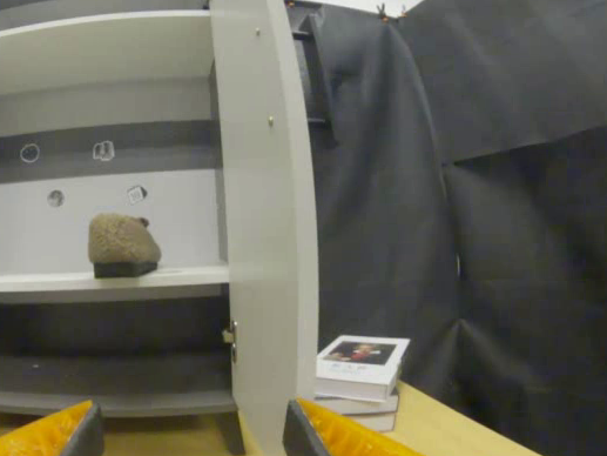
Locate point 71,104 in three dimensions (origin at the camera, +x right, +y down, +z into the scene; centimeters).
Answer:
(-46.9, -31.9, 65.2)

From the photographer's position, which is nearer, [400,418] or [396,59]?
[400,418]

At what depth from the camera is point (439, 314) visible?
46.70 inches

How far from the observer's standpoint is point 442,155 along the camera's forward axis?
1.218m

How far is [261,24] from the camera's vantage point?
27.6 centimetres

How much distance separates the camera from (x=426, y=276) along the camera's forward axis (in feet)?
3.893

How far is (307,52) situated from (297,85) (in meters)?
1.095

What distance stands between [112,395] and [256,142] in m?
0.428

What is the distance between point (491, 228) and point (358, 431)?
1119 millimetres

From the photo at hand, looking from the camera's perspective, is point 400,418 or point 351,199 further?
point 351,199

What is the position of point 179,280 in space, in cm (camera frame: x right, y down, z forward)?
(-15.5, 7.5, 45.0)

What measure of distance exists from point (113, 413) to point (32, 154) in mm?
607

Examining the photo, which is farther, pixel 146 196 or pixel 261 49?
pixel 146 196

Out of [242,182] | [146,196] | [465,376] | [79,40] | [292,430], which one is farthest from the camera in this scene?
[465,376]

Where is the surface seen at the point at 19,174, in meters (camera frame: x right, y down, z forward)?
(-0.569, -0.144, 0.606)

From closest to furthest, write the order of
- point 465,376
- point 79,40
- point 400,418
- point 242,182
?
point 242,182
point 79,40
point 400,418
point 465,376

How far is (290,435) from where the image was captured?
0.133m

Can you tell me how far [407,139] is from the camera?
1219 mm

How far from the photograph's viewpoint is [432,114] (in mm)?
1229

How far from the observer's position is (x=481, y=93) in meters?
1.030

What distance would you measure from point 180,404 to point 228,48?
51.7 cm

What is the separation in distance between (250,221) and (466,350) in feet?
3.643

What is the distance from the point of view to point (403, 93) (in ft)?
4.078
